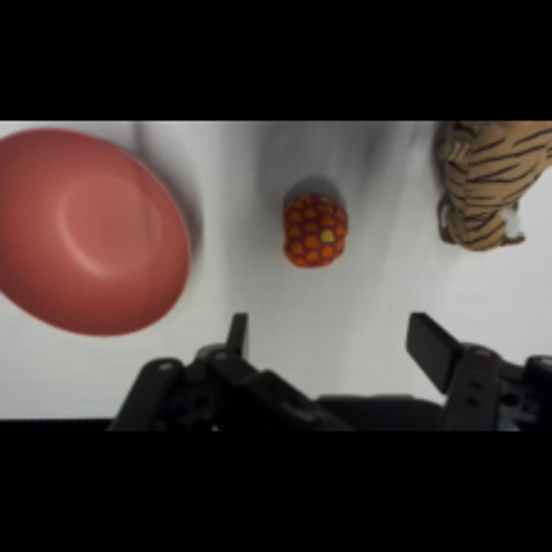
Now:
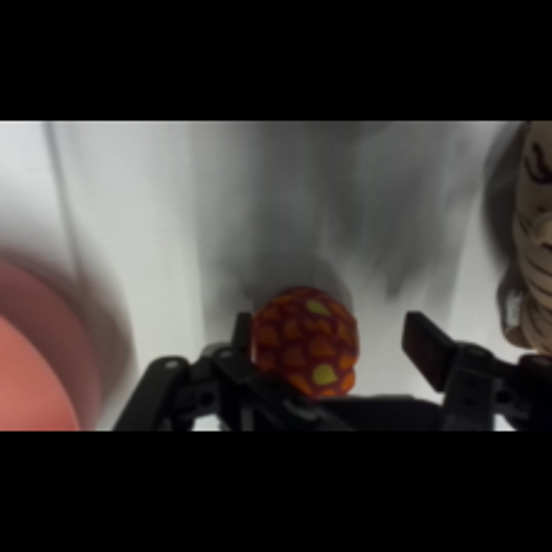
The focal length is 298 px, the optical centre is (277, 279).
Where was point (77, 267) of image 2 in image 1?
[175, 169]
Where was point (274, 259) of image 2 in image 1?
[300, 173]
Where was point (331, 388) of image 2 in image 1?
[330, 245]
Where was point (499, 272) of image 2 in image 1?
[439, 192]
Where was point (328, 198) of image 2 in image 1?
[337, 134]
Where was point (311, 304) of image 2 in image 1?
[322, 198]
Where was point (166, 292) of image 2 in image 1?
[229, 190]
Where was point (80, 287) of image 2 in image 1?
[175, 183]
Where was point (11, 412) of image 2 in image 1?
[119, 269]
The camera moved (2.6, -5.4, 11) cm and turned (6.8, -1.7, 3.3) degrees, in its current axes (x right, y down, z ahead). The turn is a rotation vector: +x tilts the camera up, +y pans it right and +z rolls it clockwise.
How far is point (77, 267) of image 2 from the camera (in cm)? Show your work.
Match in image 1: (175, 169)
Lens distortion: small
Without the rotation = (175, 169) rotated by (-6.8, 1.7, -3.3) degrees = (183, 214)
Parallax in x = 183 - 77 = 106 px
Pixels from centre = 183 - 277 = -94 px
Depth = (focal length · move right - pixels from centre · move ahead) / parallax = (298 · 2.6 - (-94) · 11) / 106 = (774.8 - (-1034)) / 106 = 1808.8 / 106 = 17.1 cm
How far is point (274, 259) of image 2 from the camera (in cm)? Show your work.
Match in image 1: (300, 173)
Lens distortion: small
Without the rotation = (300, 173) rotated by (-6.8, 1.7, -3.3) degrees = (303, 210)
Parallax in y = 210 - 259 = -49 px
Pixels from centre = 210 - 279 = -69 px
Depth = (focal length · move down - pixels from centre · move ahead) / parallax = (298 · (-5.4) - (-69) · 11) / (-49) = (-1609.2 - (-759)) / (-49) = -850.2 / (-49) = 17.4 cm
